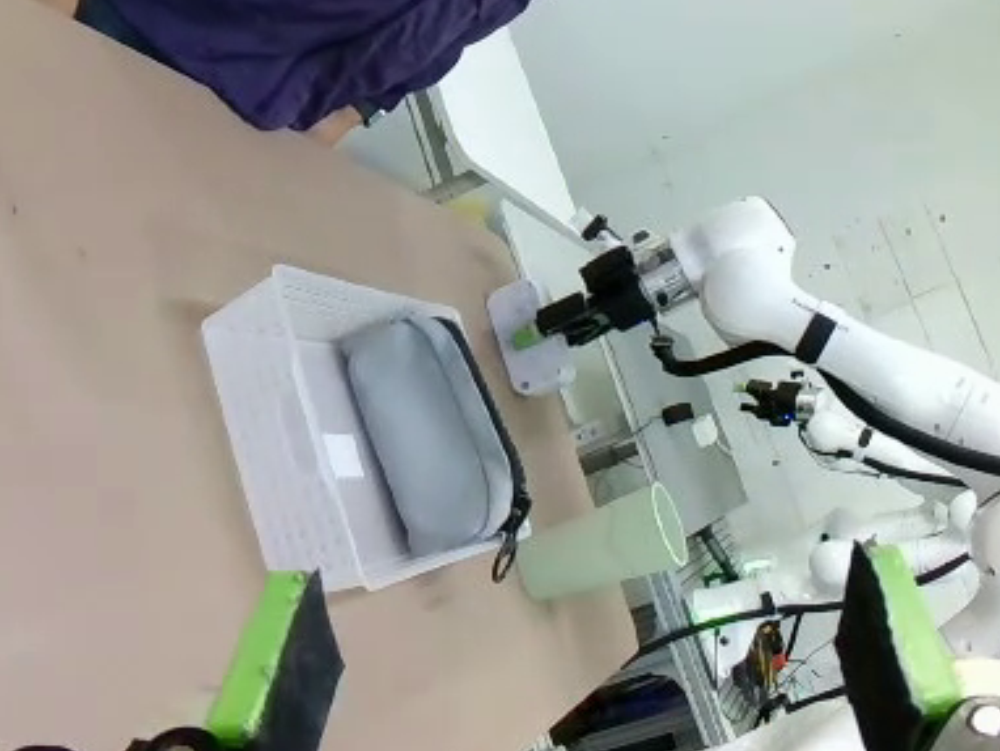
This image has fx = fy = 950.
[request] The grey pouch at pixel (443, 446) to the small white box at pixel (315, 488), how far? No need to be exact.
[reply] 16 cm.
[request] How far into the scene is the small white box, counting from the camera? No need to be exact.
[reply] 56 cm.
[request] longest dimension the grey pouch
No need to be exact.
[reply] 18 cm.
